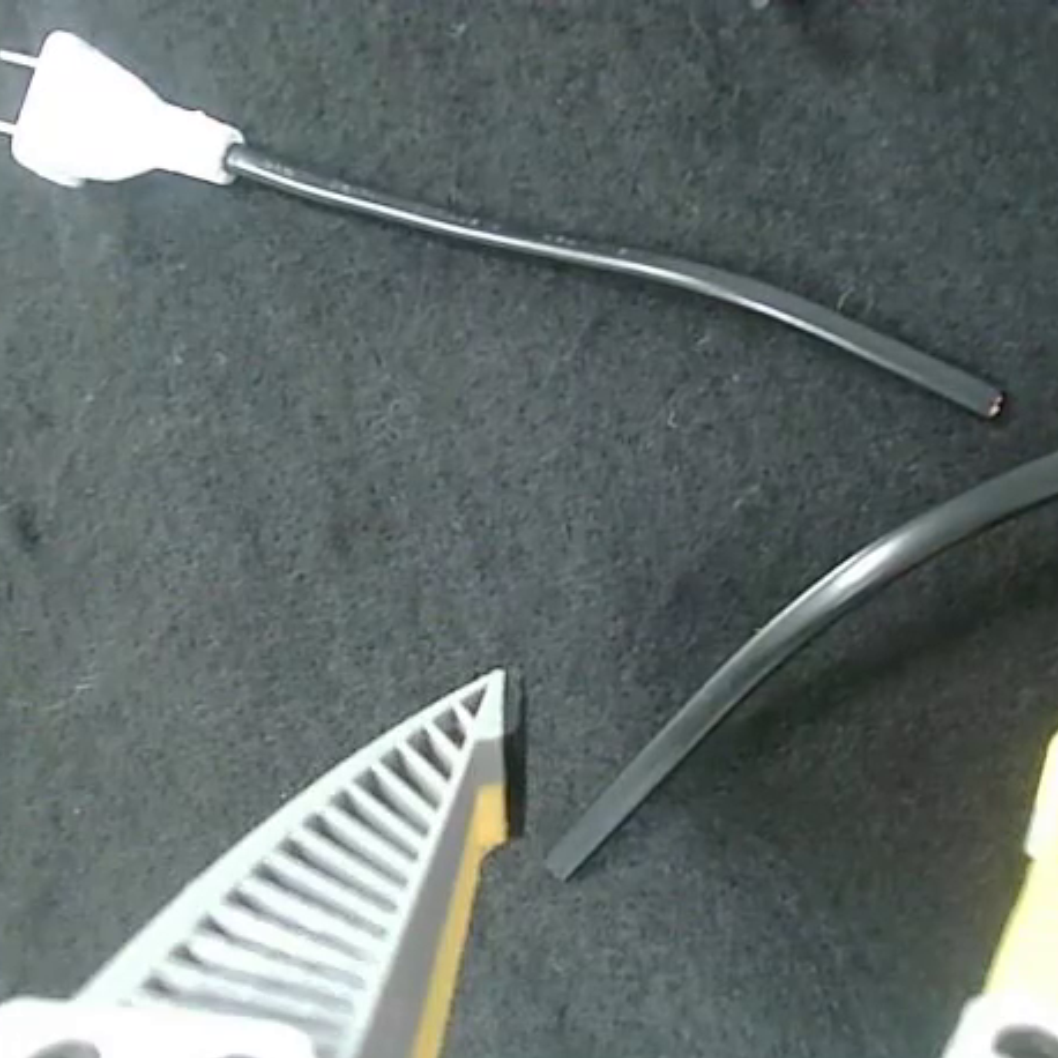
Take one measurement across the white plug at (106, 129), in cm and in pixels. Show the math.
Real span ≈ 2.2 cm
Edges: (74, 185), (137, 77)
Span in pixels = sqrt((137 - 74)^2 + (185 - 77)^2) = 125 px
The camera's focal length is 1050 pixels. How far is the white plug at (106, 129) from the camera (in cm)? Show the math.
Depth = focal length * real span / span in pixels = 1050 * 2.2 / 125 = 18.5 cm
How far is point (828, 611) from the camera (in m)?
0.141
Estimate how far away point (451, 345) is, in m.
0.164
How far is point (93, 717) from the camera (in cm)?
17.9
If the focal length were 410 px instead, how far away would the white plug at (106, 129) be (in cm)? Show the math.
Depth = focal length * real span / span in pixels = 410 * 2.2 / 125 = 7.2 cm
